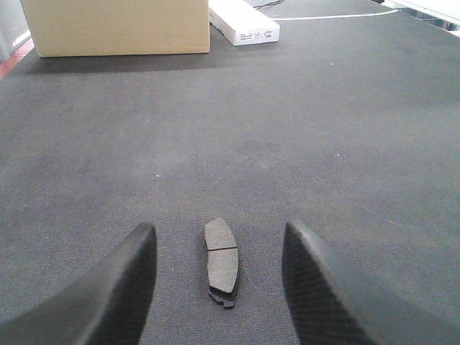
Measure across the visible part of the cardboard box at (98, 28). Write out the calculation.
Real span ~ 45.2 cm
Edge pixels: (29, 28), (208, 28)
Span in the image = 208 - 29 = 179 px
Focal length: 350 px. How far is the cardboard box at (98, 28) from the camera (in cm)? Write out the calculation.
Depth = focal length * real span / span in the image = 350 * 45.2 / 179 = 88.4 cm
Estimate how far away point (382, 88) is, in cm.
77.2
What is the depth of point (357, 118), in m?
0.659
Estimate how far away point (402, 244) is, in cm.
40.7
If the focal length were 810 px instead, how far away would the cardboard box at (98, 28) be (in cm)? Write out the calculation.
Depth = focal length * real span / span in the image = 810 * 45.2 / 179 = 204.5 cm
